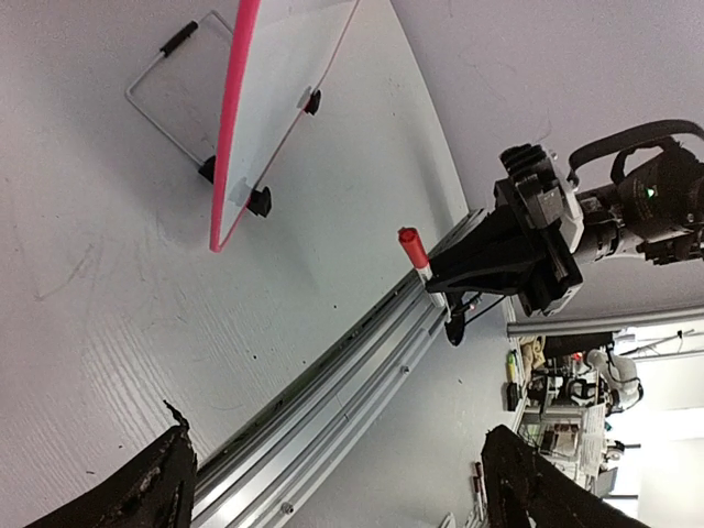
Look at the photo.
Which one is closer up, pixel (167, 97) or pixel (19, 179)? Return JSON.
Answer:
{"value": "pixel (19, 179)"}
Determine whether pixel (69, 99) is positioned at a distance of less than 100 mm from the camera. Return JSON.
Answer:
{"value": false}
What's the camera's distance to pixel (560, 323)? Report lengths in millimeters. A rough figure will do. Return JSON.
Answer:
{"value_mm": 765}
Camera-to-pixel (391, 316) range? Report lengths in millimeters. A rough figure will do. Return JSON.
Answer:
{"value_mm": 487}
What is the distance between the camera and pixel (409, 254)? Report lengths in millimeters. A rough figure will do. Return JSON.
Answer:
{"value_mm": 236}
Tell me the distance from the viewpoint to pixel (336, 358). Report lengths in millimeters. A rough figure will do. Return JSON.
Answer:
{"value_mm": 408}
